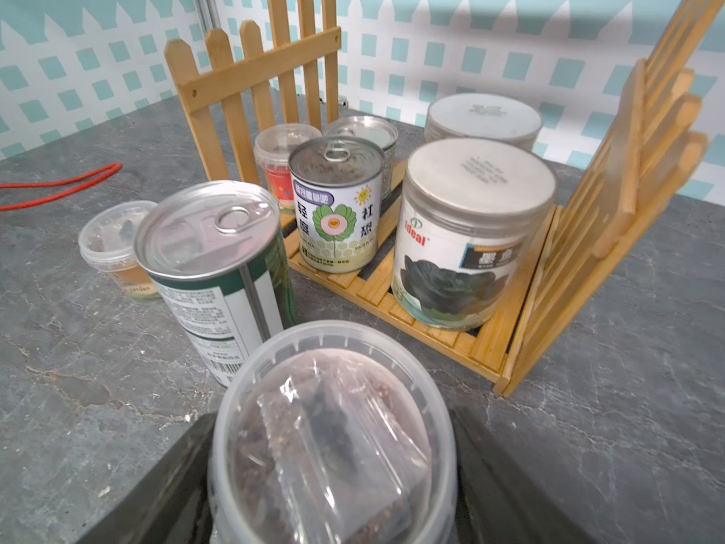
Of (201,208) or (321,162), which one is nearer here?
(201,208)

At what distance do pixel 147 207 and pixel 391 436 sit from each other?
0.907ft

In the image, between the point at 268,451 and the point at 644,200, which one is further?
the point at 644,200

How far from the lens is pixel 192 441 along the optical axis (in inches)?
3.02

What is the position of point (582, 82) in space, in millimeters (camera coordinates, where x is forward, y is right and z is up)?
(421, 284, 231)

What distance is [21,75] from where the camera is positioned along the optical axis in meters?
0.446

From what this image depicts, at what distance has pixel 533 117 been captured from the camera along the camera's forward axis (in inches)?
9.81

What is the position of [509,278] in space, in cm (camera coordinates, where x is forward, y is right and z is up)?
(21.3, 9.6, -0.3)

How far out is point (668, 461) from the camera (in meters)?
0.209

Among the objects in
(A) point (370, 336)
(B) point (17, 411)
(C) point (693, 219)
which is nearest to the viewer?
(A) point (370, 336)

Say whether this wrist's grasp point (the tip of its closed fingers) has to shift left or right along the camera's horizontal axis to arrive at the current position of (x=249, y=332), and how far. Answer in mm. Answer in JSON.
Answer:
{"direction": "left", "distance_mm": 55}

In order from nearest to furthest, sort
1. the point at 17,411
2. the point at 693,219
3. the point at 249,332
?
the point at 249,332
the point at 17,411
the point at 693,219

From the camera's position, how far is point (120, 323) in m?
0.249

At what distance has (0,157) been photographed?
46.0cm

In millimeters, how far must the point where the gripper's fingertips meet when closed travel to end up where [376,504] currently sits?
21

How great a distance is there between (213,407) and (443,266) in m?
0.183

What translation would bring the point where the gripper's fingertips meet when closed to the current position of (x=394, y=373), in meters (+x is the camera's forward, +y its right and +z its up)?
(0.007, 0.019, 0.017)

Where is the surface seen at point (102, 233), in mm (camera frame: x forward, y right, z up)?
(230, -215, 29)

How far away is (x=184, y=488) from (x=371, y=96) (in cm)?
62.7

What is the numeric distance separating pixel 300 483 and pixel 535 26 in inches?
21.10

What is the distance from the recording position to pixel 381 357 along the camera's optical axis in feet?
0.348

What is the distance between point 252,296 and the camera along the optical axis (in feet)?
0.503

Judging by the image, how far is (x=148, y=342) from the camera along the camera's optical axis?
24.0 cm

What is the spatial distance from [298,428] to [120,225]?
25.4cm

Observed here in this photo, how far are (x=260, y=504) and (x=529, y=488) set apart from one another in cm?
6.2

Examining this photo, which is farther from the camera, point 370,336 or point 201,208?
point 201,208

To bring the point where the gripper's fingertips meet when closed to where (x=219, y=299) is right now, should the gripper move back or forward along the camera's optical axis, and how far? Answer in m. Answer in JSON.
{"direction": "forward", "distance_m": 0.047}
